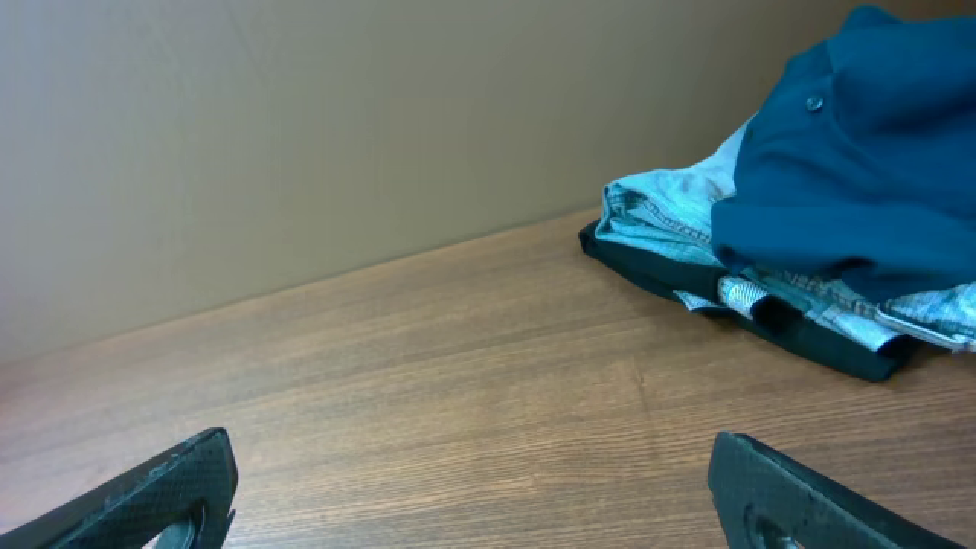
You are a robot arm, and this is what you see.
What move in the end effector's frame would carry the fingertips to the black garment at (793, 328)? 19 centimeters to the right, 9 centimeters down, 20 centimeters forward
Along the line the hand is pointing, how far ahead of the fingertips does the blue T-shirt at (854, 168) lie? 21 centimeters
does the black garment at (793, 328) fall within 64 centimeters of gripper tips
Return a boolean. true
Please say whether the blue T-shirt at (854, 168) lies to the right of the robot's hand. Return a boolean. true
